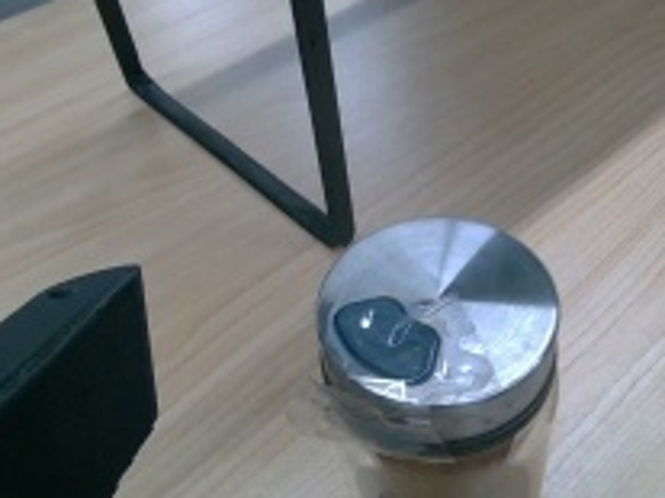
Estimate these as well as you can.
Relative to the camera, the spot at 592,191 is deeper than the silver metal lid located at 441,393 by 0.209 m.
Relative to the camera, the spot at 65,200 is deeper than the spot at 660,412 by 0.142 m.
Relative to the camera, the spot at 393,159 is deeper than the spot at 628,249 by 0.069 m.
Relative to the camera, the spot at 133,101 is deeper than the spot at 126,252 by 0.107 m.
